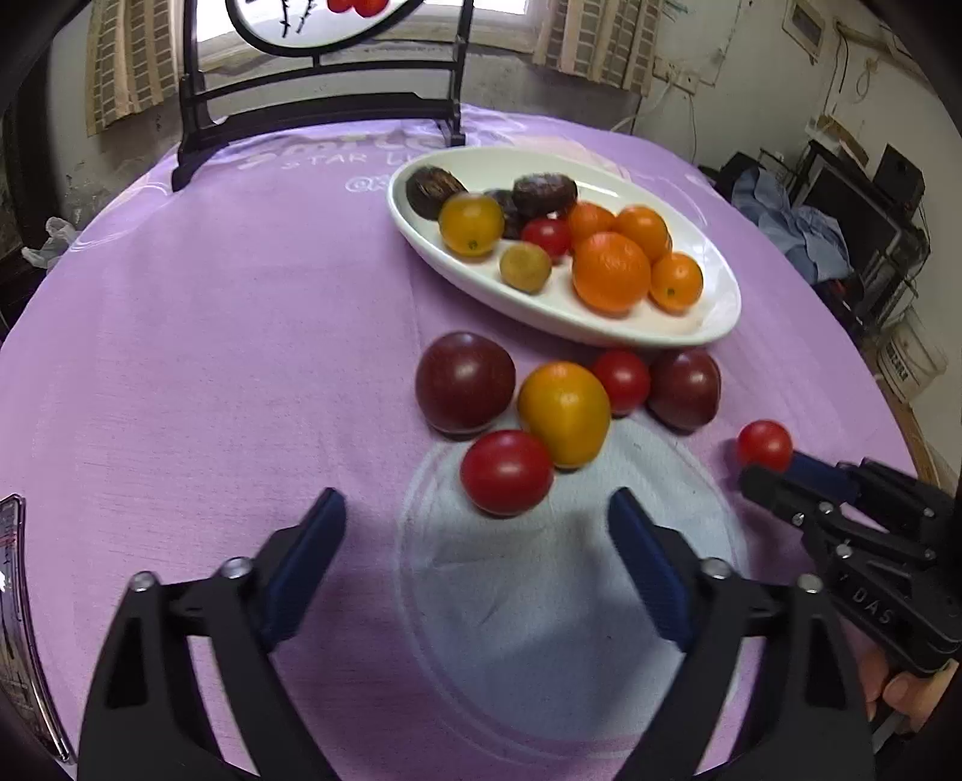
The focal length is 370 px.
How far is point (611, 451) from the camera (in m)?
0.156
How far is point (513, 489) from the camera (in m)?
0.117
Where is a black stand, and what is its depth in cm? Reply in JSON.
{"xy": [335, 112], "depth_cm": 32.8}
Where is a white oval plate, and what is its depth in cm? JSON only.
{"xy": [546, 310], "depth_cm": 14.8}
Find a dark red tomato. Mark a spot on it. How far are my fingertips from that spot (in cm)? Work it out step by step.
Where the fingertips would meet: at (474, 492), depth ≈ 13.1 cm
Dark red tomato: at (505, 470), depth ≈ 11.8 cm
Ahead = object depth − fingertip depth = 11.8 − 13.1 = -1.3 cm
Right of the fingertips ≈ 1.0 cm
Down from the fingertips ≈ -1.0 cm
Total distance = √(ahead² + right² + down²) = √((-1.3)² + 1.0² + (-1.0)²) = 1.9 cm
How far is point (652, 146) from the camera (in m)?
0.496
